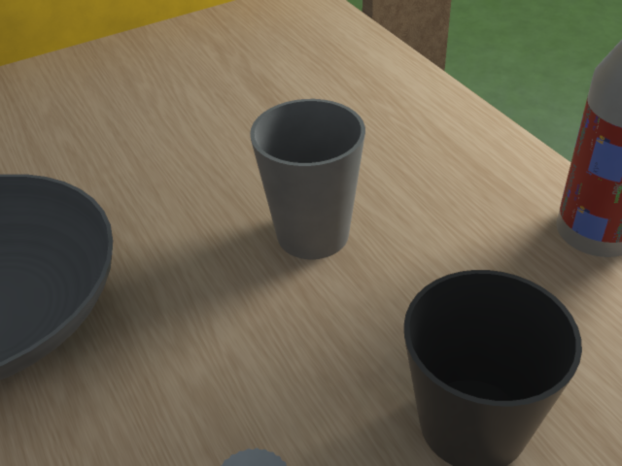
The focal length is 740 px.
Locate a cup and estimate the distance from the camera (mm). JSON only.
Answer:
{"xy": [309, 188], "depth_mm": 499}

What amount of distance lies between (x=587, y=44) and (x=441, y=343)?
2.068 metres

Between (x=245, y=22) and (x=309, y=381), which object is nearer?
(x=309, y=381)

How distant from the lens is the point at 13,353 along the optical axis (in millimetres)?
497

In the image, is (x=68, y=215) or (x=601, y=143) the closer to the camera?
(x=601, y=143)

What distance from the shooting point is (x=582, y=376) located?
472mm

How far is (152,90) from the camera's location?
0.742 m

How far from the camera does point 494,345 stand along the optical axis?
449 mm

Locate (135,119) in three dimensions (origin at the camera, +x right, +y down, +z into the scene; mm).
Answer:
(-167, -108, 705)

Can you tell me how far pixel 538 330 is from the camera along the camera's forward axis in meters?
0.421

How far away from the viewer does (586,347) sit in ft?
1.605

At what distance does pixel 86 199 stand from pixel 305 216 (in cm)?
16.2

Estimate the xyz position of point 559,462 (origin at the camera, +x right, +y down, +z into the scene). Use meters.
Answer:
(0.144, 0.133, 0.429)

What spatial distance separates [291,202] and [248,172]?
13.6 cm

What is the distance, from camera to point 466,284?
427 millimetres

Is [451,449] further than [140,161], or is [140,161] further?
[140,161]

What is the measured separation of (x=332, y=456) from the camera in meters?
0.438

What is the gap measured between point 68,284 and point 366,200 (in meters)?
0.241
